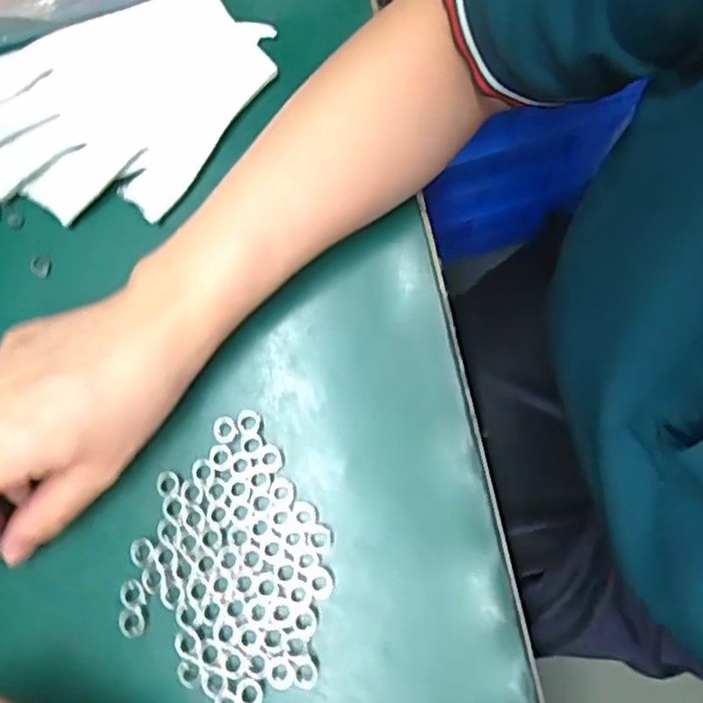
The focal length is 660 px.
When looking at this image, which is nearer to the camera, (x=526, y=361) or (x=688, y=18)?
(x=688, y=18)

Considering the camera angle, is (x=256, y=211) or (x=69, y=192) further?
(x=69, y=192)

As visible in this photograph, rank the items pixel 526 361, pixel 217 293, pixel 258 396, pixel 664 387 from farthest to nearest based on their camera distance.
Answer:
pixel 526 361, pixel 258 396, pixel 217 293, pixel 664 387

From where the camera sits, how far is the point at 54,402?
26.5 centimetres

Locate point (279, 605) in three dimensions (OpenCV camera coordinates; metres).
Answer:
(-0.032, 0.105, 0.306)

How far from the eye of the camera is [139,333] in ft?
0.925

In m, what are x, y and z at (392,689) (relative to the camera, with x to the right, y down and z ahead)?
(0.015, 0.135, 0.304)

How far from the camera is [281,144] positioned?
30.6 centimetres

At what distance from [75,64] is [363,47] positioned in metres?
0.169

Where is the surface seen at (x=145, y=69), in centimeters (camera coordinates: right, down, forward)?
(-11.7, -16.0, 34.3)

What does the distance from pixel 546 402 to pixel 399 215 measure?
0.460ft

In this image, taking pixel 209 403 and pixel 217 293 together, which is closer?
pixel 217 293

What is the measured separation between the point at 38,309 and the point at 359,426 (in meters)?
0.178

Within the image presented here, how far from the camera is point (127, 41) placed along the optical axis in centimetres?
34.4

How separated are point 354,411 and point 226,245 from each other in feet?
0.327

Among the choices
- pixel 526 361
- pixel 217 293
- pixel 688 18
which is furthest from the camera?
pixel 526 361

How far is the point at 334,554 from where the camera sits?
31.4cm

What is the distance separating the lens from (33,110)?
0.343m

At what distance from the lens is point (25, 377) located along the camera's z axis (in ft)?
0.892

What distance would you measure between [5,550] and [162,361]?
4.20 inches

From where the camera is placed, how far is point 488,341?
41.6cm

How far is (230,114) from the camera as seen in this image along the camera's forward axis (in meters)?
0.349

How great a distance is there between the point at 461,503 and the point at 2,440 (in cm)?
19.5
